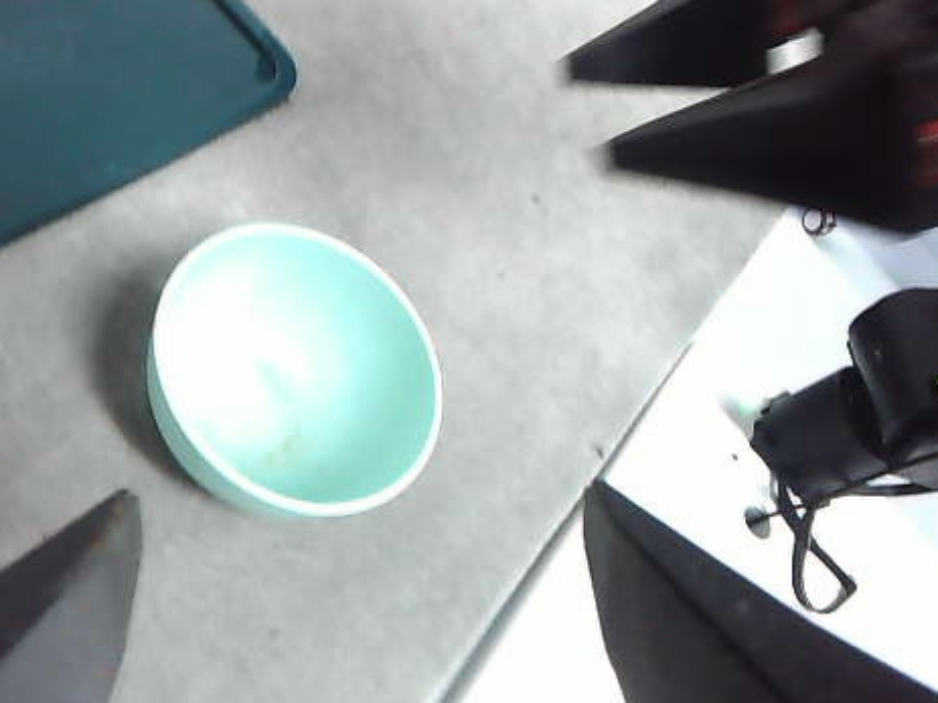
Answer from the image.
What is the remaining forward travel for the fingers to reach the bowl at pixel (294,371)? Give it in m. 0.268 m
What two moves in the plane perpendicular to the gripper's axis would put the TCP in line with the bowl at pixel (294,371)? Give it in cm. 3.3 cm to the left and 10.7 cm down
